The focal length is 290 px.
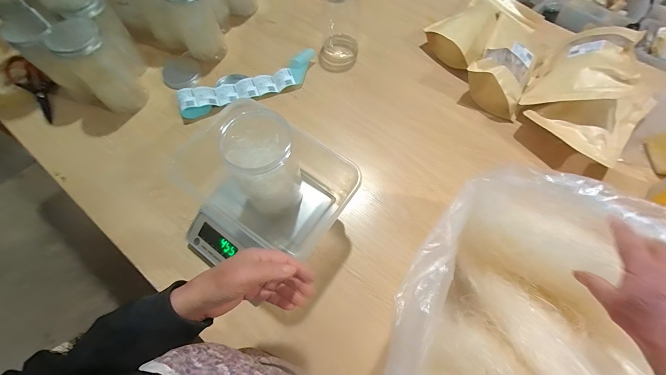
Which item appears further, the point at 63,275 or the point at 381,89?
the point at 63,275

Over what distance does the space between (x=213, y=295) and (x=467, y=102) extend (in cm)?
69.8

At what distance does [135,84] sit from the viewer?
685 millimetres

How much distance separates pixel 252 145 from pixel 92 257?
1.403 meters

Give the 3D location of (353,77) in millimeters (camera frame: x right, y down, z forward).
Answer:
(53, -287, 750)

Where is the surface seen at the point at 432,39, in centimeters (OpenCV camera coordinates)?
(26.4, -39.0, 75.7)

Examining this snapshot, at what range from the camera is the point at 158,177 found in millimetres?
652

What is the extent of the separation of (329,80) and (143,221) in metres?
0.590

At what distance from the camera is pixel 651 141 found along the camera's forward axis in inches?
25.87

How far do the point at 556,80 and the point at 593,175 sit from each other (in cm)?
23.0

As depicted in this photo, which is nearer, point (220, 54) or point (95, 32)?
point (95, 32)

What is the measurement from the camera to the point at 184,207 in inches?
24.21

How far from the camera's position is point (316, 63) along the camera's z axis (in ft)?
2.484

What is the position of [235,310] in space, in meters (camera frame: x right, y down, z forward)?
(-0.176, 0.222, 0.519)

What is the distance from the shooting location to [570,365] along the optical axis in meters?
0.306

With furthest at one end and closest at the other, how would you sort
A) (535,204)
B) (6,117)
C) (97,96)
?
(6,117), (97,96), (535,204)

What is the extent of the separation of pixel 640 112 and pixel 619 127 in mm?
86

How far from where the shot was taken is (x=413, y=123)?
700 mm

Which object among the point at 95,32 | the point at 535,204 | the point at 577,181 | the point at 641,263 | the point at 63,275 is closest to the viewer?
the point at 641,263

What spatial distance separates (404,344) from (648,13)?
2.296 metres

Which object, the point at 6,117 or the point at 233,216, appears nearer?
the point at 233,216

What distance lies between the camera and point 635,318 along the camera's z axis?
0.259 meters

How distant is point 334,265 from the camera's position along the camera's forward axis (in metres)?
0.581
